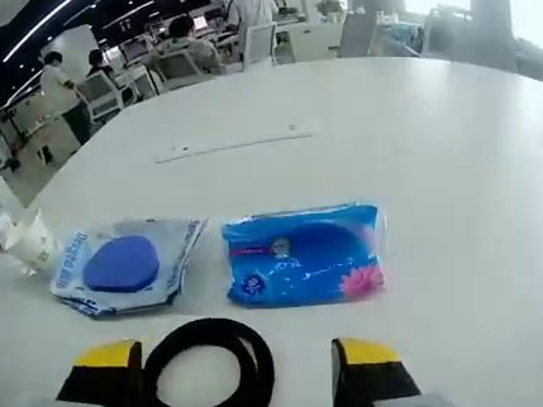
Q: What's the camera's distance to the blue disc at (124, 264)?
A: 27.7 cm
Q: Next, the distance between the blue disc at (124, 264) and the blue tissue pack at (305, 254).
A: 19.2 cm
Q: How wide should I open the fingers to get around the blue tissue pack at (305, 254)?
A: 7.8 cm
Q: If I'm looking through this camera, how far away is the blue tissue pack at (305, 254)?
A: 21.8 cm
